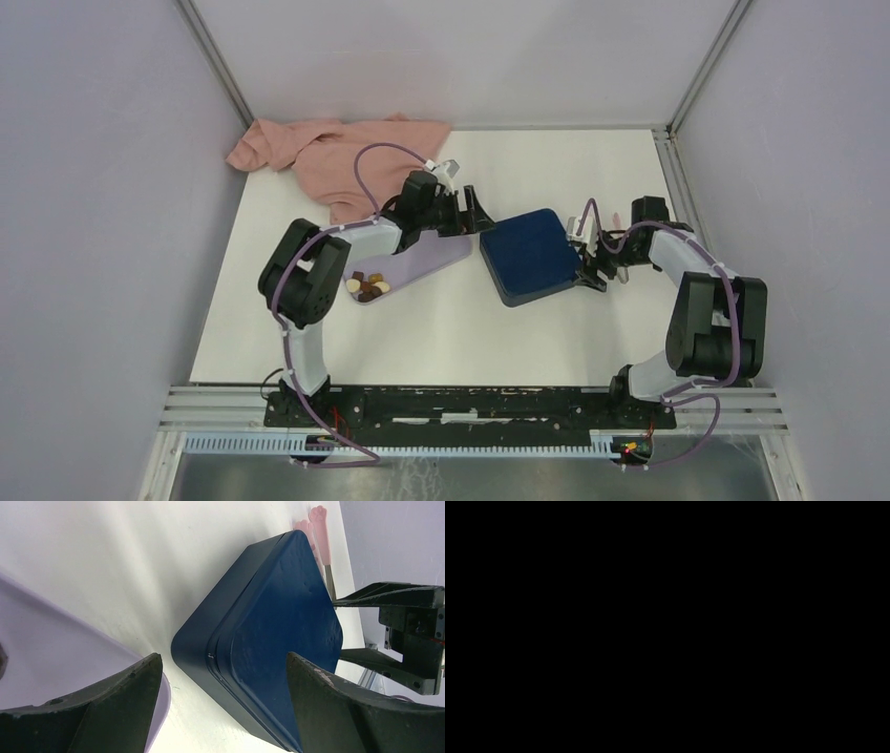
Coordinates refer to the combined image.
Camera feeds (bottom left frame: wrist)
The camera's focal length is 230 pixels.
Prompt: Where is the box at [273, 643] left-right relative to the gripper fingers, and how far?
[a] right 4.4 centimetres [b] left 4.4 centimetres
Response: a

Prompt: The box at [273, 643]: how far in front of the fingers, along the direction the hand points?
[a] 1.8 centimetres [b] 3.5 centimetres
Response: b

